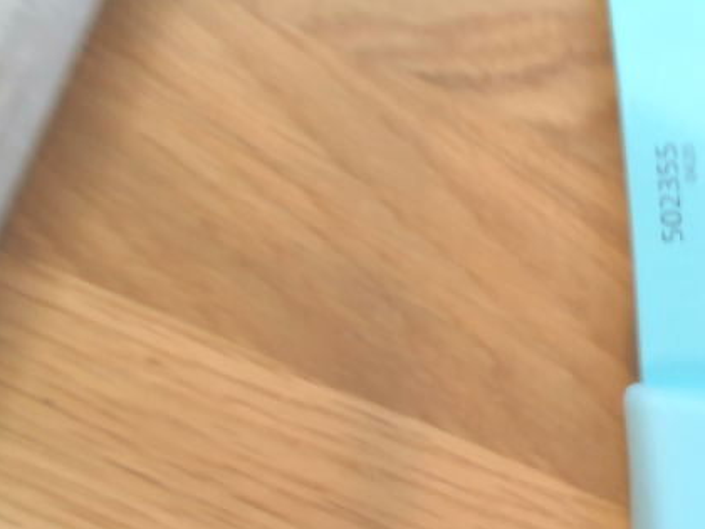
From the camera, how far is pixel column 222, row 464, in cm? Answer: Approx. 16.2 centimeters.
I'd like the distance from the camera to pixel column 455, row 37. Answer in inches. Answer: Approx. 6.2 inches.
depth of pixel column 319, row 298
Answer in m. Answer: Approx. 0.161 meters.
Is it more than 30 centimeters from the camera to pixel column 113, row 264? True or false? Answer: False.
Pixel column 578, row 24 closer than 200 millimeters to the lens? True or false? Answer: True.
